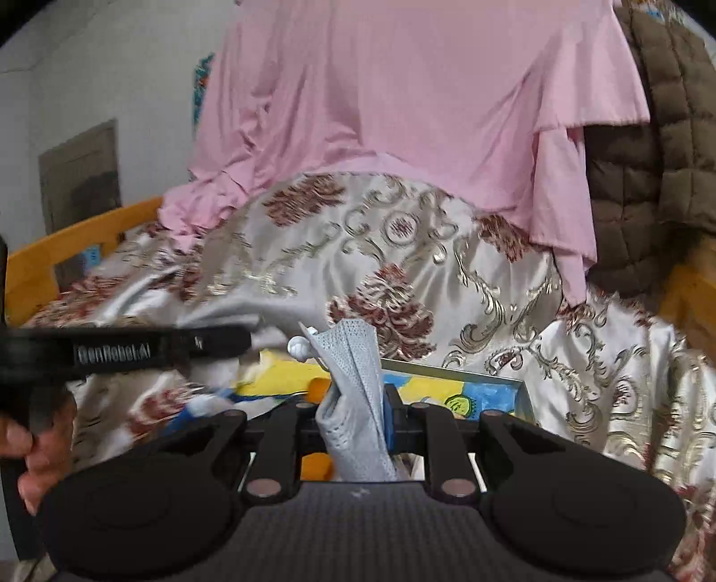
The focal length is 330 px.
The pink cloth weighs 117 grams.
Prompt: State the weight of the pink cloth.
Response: 117 grams

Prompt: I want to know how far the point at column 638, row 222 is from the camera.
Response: 16.8 in

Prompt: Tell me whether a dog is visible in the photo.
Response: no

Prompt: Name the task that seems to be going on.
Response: picking up a piece of fabric

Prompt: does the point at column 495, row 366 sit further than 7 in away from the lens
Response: yep

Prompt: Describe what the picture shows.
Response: A black gripper holds a light grey piece of fabric in front of a shallow box or tray with colorful contents, with a shiny patterned cover, a pink cloth and a brown quilted item behind it.

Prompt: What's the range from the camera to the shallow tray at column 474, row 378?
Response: 15.4 in

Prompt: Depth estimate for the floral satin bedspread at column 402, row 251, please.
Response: 20.0 in

